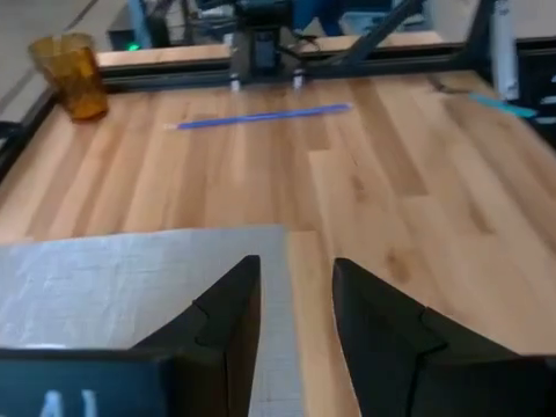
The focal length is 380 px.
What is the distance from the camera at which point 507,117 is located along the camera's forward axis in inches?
22.52

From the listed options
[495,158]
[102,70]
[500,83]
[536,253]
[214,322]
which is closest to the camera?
[214,322]

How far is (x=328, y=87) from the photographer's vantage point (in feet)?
2.163

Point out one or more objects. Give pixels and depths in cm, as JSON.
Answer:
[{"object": "utensil", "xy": [261, 116], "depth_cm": 59.6}]

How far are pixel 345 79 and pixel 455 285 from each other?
443 millimetres

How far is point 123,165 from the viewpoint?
515 millimetres

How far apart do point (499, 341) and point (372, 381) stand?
1.008 feet

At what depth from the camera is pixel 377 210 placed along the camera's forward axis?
0.441 m

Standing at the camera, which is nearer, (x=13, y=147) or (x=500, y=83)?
(x=13, y=147)

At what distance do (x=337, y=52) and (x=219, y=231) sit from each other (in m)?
0.460

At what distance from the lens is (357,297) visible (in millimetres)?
85

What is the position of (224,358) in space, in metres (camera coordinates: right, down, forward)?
(-0.008, 0.022, 0.055)

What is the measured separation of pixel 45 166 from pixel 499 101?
2.296 ft

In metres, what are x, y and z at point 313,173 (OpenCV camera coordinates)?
(0.046, -0.046, 0.492)

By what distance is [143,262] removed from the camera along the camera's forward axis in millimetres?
393

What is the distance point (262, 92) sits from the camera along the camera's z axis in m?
0.656

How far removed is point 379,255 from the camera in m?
0.392

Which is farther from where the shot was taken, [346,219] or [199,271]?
[346,219]
